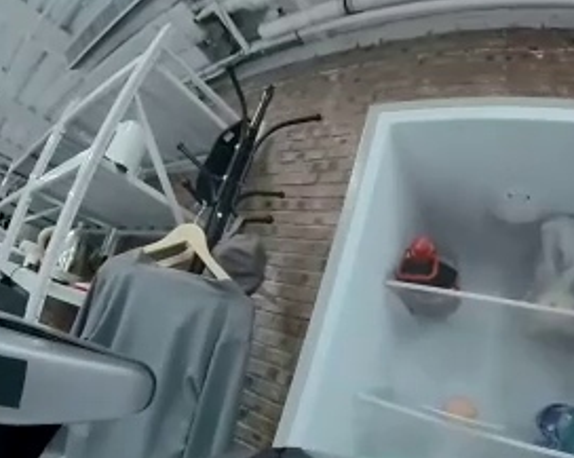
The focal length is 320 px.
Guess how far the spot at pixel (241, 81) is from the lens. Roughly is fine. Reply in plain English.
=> 76 inches, roughly.
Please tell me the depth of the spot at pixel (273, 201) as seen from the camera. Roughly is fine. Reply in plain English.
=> Roughly 53 inches.
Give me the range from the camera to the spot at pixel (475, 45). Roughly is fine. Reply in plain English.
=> About 46 inches.
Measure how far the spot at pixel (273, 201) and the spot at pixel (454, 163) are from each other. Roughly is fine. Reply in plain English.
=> Looks like 35 inches.
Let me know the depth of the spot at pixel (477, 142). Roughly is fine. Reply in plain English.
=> About 18 inches.
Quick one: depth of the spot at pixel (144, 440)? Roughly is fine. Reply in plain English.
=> I'd say 21 inches.
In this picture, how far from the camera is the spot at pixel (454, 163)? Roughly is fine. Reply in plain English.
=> Somewhere near 20 inches.
